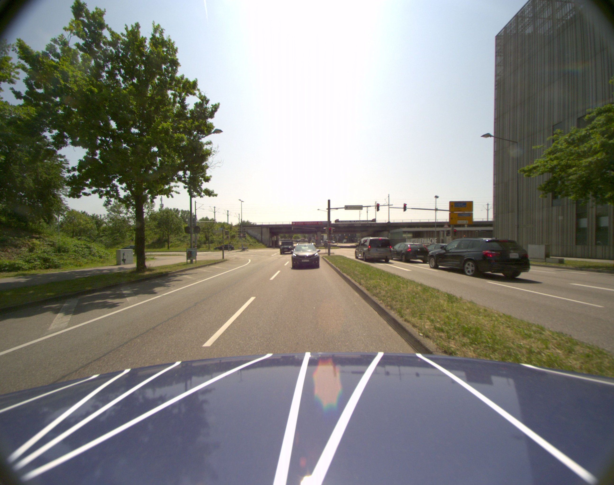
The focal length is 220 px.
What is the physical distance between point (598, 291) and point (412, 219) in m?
59.3

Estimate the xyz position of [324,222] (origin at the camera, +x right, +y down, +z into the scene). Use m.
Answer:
(4.87, -6.71, 65.05)

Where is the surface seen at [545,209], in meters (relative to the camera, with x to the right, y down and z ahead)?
(23.61, -3.49, 21.47)

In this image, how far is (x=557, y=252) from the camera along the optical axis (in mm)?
20469

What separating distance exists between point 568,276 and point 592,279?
750mm

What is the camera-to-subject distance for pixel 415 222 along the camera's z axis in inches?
2439

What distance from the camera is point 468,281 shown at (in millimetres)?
8536

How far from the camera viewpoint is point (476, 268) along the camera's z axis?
28.9ft

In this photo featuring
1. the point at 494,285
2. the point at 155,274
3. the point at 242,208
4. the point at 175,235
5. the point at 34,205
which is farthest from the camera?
the point at 175,235

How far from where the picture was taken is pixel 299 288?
7.96 m

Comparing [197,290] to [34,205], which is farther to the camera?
[34,205]

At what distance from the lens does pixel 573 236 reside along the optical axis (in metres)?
19.2

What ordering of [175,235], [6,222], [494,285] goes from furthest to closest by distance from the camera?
[175,235] → [6,222] → [494,285]

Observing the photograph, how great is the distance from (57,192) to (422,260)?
2757cm

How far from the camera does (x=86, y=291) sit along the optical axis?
785cm

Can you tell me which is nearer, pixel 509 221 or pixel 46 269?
pixel 46 269

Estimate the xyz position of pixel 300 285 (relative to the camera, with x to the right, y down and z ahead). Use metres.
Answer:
(-0.30, 1.58, 8.53)

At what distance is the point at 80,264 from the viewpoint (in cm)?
1424

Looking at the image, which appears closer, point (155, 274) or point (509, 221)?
point (155, 274)

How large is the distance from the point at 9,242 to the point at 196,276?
41.9 feet

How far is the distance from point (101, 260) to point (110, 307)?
15.8 m

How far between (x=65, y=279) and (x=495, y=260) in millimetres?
18740

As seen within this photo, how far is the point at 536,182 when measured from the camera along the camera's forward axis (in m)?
22.3
